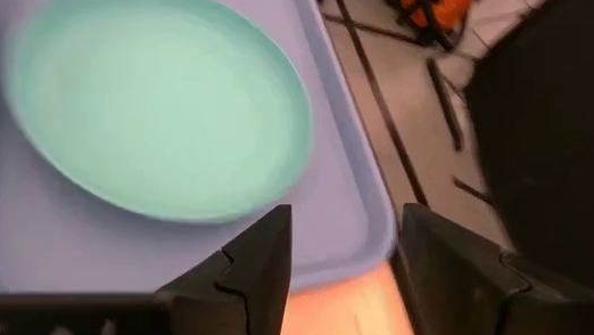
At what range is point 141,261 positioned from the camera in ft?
0.892

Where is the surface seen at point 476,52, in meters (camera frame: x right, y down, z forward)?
(1.536, -0.980, 3.062)

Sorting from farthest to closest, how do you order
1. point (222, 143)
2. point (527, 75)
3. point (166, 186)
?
point (527, 75), point (222, 143), point (166, 186)

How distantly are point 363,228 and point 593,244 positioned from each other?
181.4cm

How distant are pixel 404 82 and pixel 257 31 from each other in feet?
6.652

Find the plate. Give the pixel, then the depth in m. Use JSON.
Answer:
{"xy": [154, 96], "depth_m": 0.334}

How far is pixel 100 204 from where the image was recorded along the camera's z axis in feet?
0.908

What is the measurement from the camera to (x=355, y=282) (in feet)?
1.165

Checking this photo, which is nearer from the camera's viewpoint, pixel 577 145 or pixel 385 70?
pixel 577 145

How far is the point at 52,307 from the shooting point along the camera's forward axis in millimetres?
36

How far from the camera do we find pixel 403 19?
261.3 cm

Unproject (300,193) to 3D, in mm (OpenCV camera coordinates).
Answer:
(4, 25, 369)

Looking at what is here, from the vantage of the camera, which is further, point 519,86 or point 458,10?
point 458,10

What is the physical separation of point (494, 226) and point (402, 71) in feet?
3.524

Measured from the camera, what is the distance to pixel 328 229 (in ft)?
1.197

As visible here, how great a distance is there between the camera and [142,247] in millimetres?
277

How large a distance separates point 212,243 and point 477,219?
196.9 centimetres

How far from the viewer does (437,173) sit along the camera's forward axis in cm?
197.4
